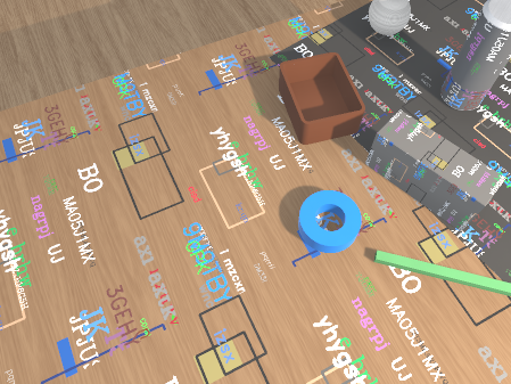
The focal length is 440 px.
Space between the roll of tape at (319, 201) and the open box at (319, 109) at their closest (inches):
2.9
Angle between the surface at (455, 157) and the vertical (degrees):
90
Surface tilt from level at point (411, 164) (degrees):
89
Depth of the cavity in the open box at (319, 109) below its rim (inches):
1.4
